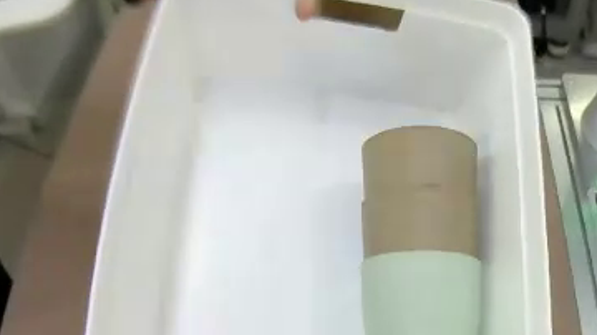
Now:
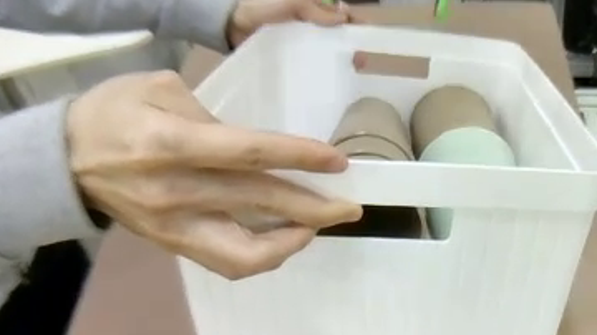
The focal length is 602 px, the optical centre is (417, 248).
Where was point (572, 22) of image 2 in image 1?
out of view
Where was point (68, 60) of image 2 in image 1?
out of view
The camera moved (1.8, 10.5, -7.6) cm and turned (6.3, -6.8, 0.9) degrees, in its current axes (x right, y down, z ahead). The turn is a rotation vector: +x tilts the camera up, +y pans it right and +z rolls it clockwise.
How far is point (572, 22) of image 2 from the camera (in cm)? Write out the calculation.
Match in image 1: out of view, so can't triangulate
Estimated depth ~ 226.3 cm
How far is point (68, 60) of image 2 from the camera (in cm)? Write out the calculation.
Match in image 1: out of view, so can't triangulate
Estimated depth ~ 102.8 cm
